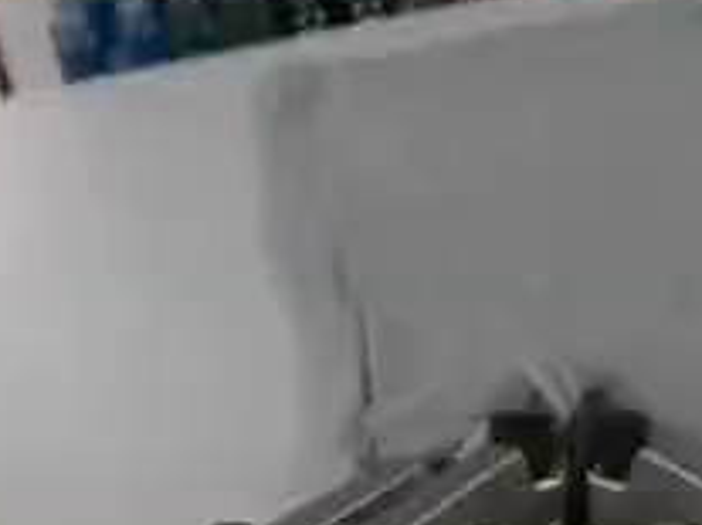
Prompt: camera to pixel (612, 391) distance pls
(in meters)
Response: Approx. 0.365 m

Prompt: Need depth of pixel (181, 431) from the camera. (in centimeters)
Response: Approx. 39.9 cm

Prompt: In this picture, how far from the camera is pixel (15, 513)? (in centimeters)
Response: Approx. 38.4 cm

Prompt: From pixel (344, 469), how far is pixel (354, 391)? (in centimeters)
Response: Approx. 3.9 cm

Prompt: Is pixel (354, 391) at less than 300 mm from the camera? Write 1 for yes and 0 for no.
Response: 0

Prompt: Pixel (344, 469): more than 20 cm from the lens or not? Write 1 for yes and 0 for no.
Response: 1

